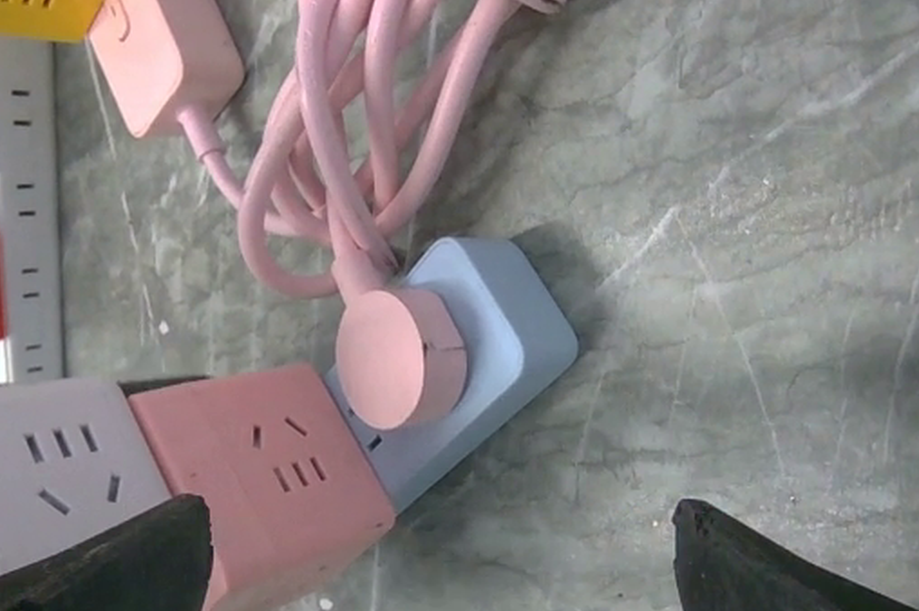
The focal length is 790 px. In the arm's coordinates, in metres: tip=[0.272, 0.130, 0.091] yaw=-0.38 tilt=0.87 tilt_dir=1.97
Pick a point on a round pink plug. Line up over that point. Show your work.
Round pink plug: at (398, 357)
Where the gripper would land: (647, 414)
Offset right in the image ~ -0.045 m
Offset up in the image ~ 0.018 m
Image right, in the arm's axes = (cos(yaw), sin(yaw)) = (cos(-0.38), sin(-0.38)) = (0.929, -0.371)
Image up, in the arm's axes = (-sin(yaw), cos(yaw)) = (0.371, 0.929)
Move = offset right * image right + offset up * image up = -0.045 * (0.929, -0.371) + 0.018 * (0.371, 0.929) = (-0.035, 0.033) m
Target = tip + move = (0.272, 0.130) + (-0.035, 0.033) = (0.237, 0.163) m
Length of the move = sqrt((-0.035)**2 + 0.033**2) = 0.048 m
Lined up already (within 0.02 m)? 0.048 >= 0.02, so no
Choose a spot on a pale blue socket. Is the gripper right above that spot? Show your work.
Pale blue socket: at (503, 317)
Where the gripper would land: (647, 414)
Offset right in the image ~ -0.025 m
Offset up in the image ~ 0.028 m
Image right, in the arm's axes = (cos(yaw), sin(yaw)) = (cos(-0.38), sin(-0.38)) = (0.929, -0.371)
Image up, in the arm's axes = (-sin(yaw), cos(yaw)) = (0.371, 0.929)
Move = offset right * image right + offset up * image up = -0.025 * (0.929, -0.371) + 0.028 * (0.371, 0.929) = (-0.013, 0.035) m
Target = tip + move = (0.272, 0.130) + (-0.013, 0.035) = (0.259, 0.165) m
Length of the move = sqrt((-0.013)**2 + 0.035**2) = 0.037 m
Lined up (within 0.02 m)? 0.037 >= 0.02, so no
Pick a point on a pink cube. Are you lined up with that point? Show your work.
Pink cube: at (270, 478)
Where the gripper would land: (647, 414)
Offset right in the image ~ -0.074 m
Offset up in the image ~ -0.016 m
Image right, in the arm's axes = (cos(yaw), sin(yaw)) = (cos(-0.38), sin(-0.38)) = (0.929, -0.371)
Image up, in the arm's axes = (-sin(yaw), cos(yaw)) = (0.371, 0.929)
Move = offset right * image right + offset up * image up = -0.074 * (0.929, -0.371) + (-0.016) * (0.371, 0.929) = (-0.075, 0.013) m
Target = tip + move = (0.272, 0.130) + (-0.075, 0.013) = (0.197, 0.143) m
Length of the move = sqrt((-0.075)**2 + 0.013**2) = 0.076 m
Lined up (within 0.02 m)? 0.076 >= 0.02, so no
